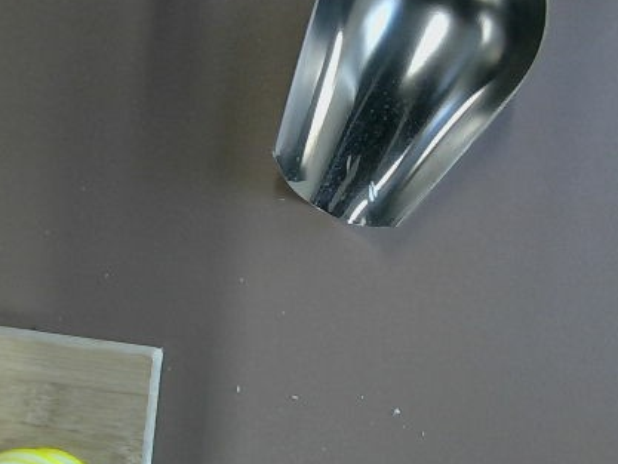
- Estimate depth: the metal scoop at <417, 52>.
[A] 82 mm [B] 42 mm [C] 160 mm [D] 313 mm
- [D]
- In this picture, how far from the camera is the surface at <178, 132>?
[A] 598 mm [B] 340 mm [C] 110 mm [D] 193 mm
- [B]
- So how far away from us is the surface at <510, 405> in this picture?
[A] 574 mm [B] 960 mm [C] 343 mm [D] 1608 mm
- [C]
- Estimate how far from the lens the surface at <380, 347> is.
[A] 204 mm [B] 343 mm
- [B]
